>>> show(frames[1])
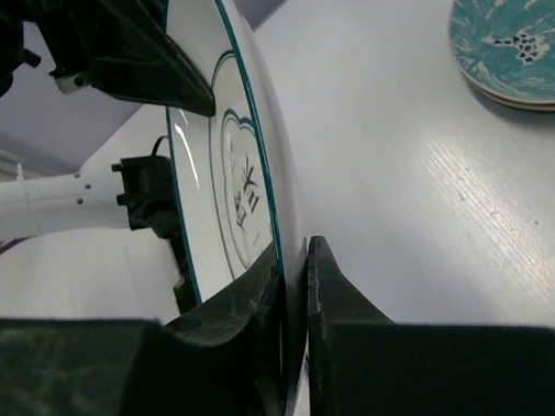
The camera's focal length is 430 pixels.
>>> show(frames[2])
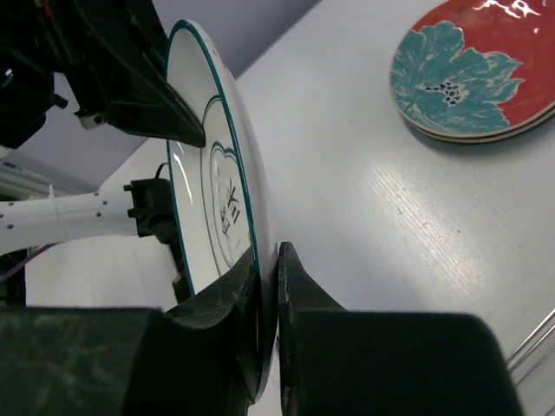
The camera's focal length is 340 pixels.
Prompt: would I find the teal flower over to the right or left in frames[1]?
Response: right

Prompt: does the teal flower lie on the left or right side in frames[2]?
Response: right

